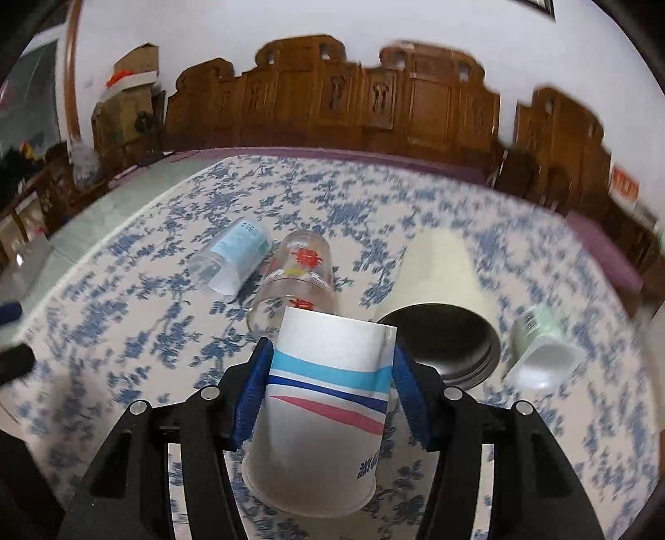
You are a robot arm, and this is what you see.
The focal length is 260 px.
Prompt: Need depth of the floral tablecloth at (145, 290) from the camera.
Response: I'd say 0.246 m.

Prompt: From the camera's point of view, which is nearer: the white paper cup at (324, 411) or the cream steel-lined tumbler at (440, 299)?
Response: The white paper cup is closest.

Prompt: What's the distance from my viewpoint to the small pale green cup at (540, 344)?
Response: Looks like 0.144 m.

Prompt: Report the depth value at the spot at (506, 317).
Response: It's about 0.230 m away.

